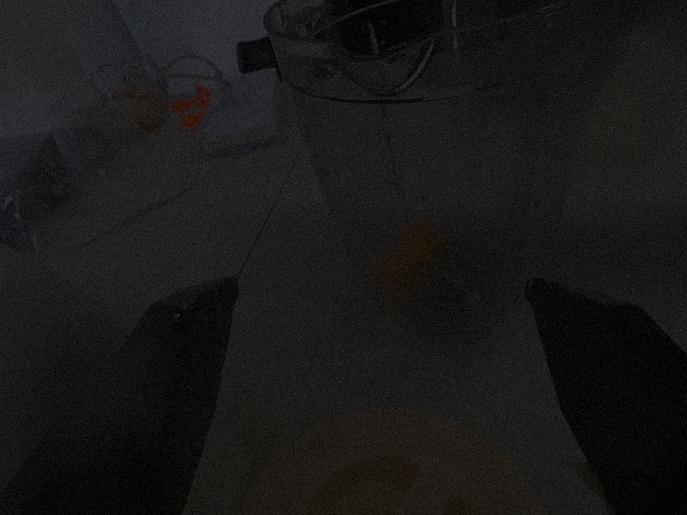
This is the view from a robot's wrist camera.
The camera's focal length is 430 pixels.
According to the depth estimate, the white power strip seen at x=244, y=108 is 49.2 cm from the camera.
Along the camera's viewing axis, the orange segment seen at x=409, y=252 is 18.3 cm out.
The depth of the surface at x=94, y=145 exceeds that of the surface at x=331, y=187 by 26.1 cm.
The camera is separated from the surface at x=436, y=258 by 18.3 cm.
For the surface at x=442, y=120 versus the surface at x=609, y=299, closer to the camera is the surface at x=609, y=299.
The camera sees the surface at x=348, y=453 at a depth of 18.9 cm.
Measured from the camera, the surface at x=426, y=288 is 19.8 cm away.
